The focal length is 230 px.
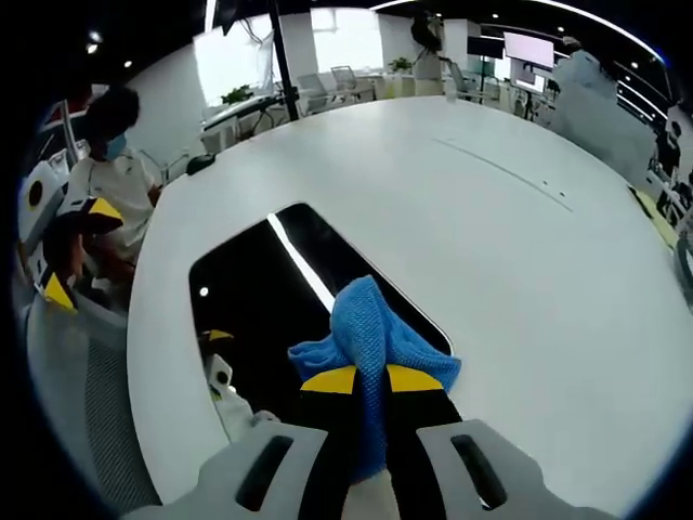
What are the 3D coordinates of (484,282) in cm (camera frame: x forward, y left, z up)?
(16.8, -10.4, -1.4)

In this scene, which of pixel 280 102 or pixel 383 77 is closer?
pixel 280 102

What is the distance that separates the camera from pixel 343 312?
0.129m

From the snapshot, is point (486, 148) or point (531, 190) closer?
point (531, 190)

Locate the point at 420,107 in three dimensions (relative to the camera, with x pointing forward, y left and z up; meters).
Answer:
(0.597, -0.202, 0.515)

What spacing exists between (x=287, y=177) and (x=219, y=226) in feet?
0.428

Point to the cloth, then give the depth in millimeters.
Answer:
(374, 325), 123 millimeters

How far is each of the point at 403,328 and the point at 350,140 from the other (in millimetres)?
398

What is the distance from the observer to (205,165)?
18.37 inches

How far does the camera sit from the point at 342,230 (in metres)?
0.226

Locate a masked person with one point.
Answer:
[115, 161]

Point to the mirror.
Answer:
(259, 293)

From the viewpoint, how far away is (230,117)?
0.544 meters

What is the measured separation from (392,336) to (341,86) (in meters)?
4.071

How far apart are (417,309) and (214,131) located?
225.2cm

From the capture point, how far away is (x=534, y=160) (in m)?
0.318

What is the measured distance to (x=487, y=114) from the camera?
572 mm

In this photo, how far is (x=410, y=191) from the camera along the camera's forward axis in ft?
0.853

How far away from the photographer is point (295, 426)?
59 mm

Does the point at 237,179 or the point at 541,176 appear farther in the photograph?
the point at 237,179
